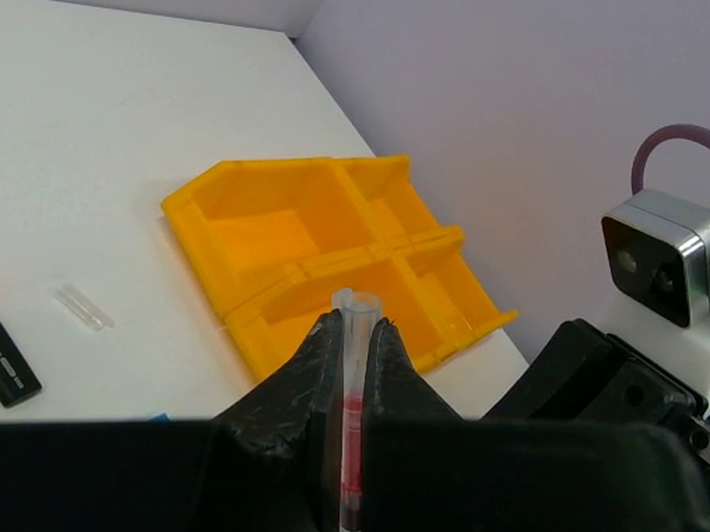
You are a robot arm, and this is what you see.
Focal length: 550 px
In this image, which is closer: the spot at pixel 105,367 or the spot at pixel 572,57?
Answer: The spot at pixel 105,367
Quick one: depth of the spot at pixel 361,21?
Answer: ~32.0 inches
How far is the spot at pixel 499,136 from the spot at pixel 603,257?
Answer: ~8.2 inches
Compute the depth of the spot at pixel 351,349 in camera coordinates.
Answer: ~5.1 inches
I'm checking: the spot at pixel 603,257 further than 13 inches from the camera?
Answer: Yes
